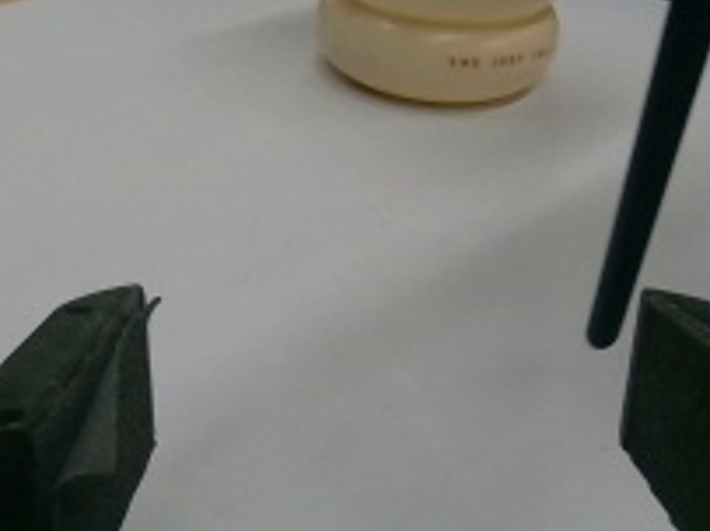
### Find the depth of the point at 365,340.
Close to 7.7 inches.

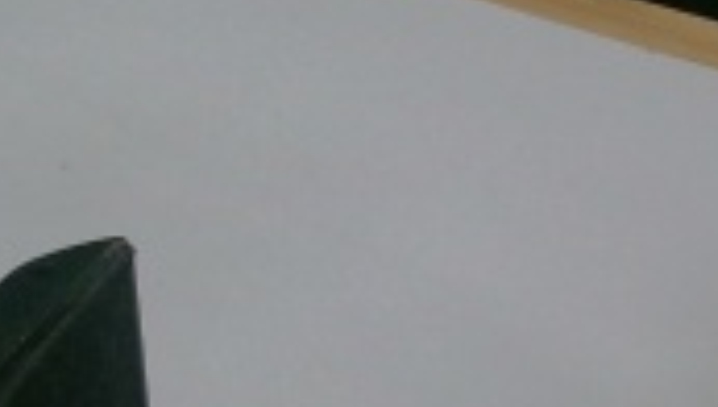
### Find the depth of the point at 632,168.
Close to 12.5 inches.

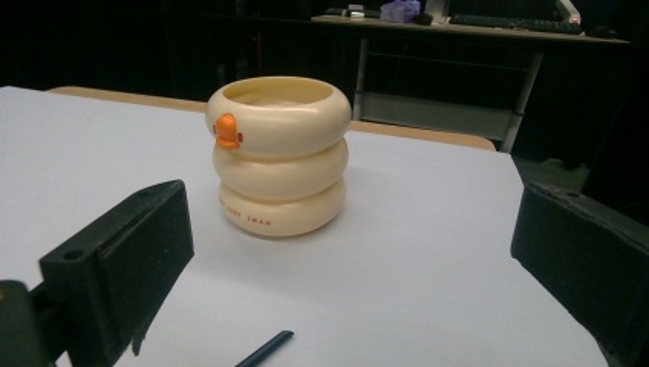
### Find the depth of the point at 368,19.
Close to 48.8 inches.

